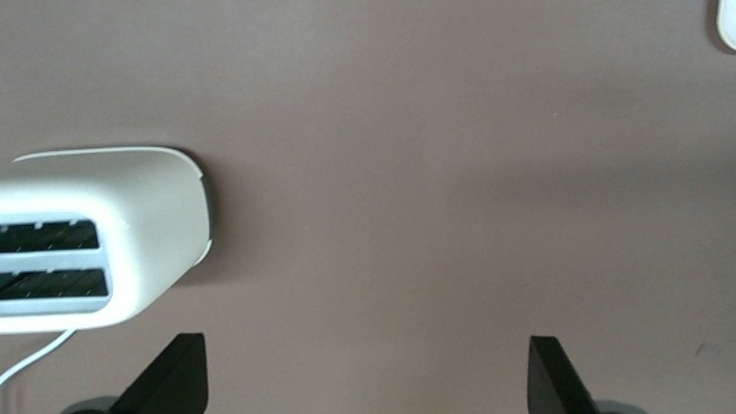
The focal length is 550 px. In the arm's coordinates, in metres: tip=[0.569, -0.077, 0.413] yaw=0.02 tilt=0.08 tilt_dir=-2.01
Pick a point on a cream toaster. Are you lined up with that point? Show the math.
Cream toaster: pixel (79, 232)
Going straight down, the gripper lands at: (405, 157)
Gap right in the image ≈ -0.290 m
Gap up in the image ≈ -0.046 m
Image right, in the arm's axes = (cos(yaw), sin(yaw)) = (cos(0.02), sin(0.02)) = (1.000, 0.020)
Image up, in the arm's axes = (-sin(yaw), cos(yaw)) = (-0.020, 1.000)
Move = gap right × image right + gap up × image up = -0.290 × (1.000, 0.020) + (-0.046) × (-0.020, 1.000) = (-0.289, -0.052) m
New position = tip + move = (0.569, -0.077) + (-0.289, -0.052) = (0.280, -0.129) m
Distance to move = √((-0.289)² + (-0.052)²) = 0.294 m
Lined up (within 0.02 m)? 0.294 ≥ 0.02, so no
